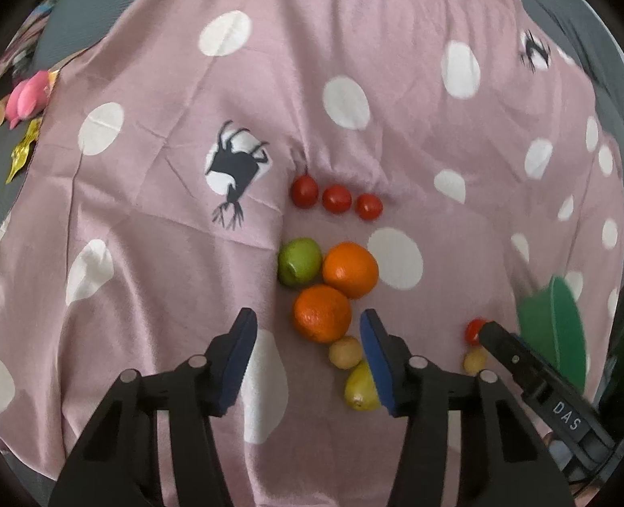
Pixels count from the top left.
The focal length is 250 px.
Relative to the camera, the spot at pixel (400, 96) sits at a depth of 24 centimeters.
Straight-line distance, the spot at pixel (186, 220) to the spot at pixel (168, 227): 2 centimeters.
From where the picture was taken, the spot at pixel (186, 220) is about 19 centimeters away.
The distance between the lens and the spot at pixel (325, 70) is 22 centimeters.
